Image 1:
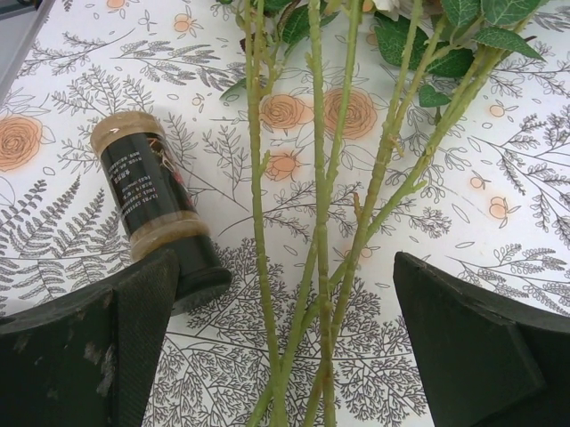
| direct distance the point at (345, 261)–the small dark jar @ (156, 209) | 10.1 cm. |
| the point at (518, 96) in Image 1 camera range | 22.5 cm. |
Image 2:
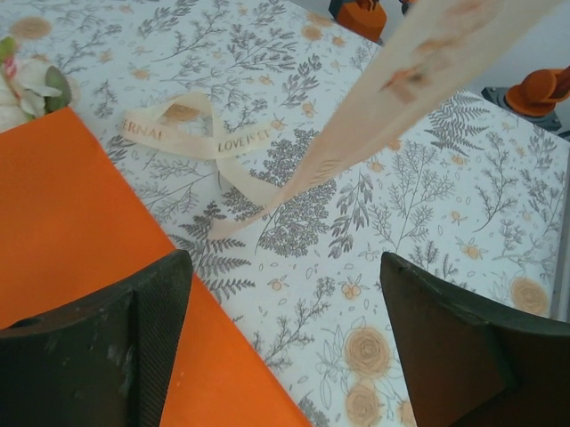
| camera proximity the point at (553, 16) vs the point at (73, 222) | The point at (73, 222). |
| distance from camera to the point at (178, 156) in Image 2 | 34.7 cm. |
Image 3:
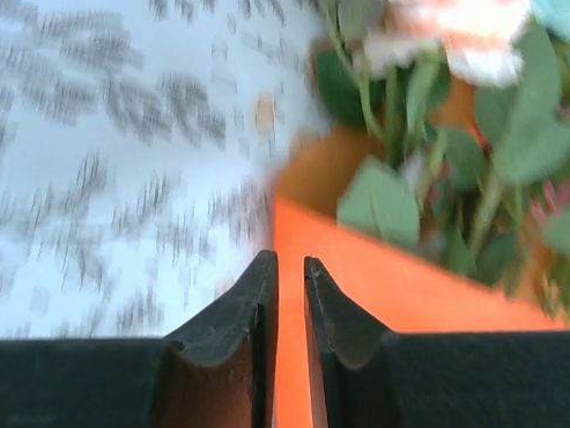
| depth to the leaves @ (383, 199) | 18.3 cm. |
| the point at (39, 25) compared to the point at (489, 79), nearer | The point at (39, 25). |
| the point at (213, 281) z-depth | 18.2 cm. |
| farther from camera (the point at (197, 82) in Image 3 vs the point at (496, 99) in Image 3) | The point at (496, 99) in Image 3. |
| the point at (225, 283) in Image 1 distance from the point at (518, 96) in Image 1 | 22.0 cm. |
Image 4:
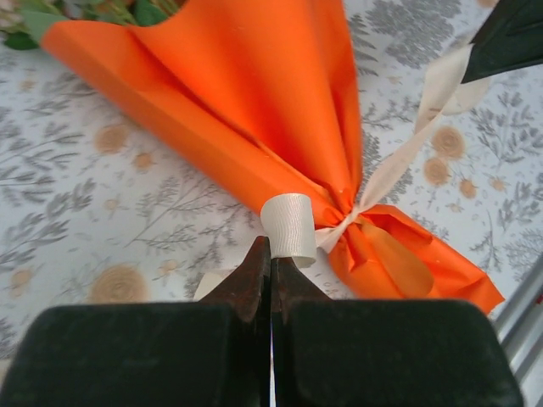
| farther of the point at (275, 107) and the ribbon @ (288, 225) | The point at (275, 107). |
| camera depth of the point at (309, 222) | 13.1 cm. |
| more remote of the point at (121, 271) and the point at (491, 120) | The point at (491, 120). |
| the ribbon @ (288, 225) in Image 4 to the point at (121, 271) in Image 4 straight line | 20.9 cm. |
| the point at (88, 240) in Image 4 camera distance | 28.4 cm. |
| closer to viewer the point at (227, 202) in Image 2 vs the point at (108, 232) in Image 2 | The point at (108, 232) in Image 2. |
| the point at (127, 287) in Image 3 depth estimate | 16.2 cm. |
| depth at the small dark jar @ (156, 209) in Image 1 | 16.9 cm. |
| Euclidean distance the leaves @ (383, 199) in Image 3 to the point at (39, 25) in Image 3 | 13.3 cm. |
